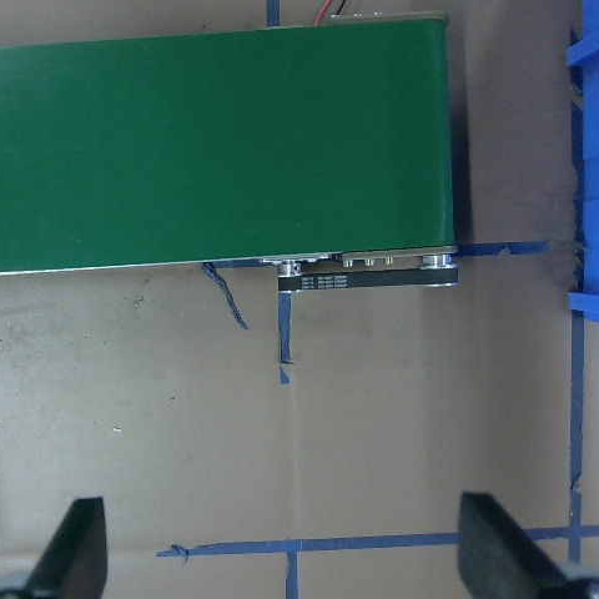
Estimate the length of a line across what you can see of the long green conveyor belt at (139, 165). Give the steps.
Physical size ≈ 14.7 cm
Edge pixels: (132, 40), (146, 262)
Size in pixels = √((146 − 132)² + (262 − 40)²) = 222 px
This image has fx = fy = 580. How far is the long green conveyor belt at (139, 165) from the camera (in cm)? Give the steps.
Depth = focal length × physical size ÷ size in pixels = 580 × 14.7 ÷ 222 = 38.4 cm
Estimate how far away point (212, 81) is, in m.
0.386
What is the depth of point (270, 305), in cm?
46.9
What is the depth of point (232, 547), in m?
0.486
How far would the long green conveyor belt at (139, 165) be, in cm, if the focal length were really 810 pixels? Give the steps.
Depth = focal length × physical size ÷ size in pixels = 810 × 14.7 ÷ 222 = 53.6 cm
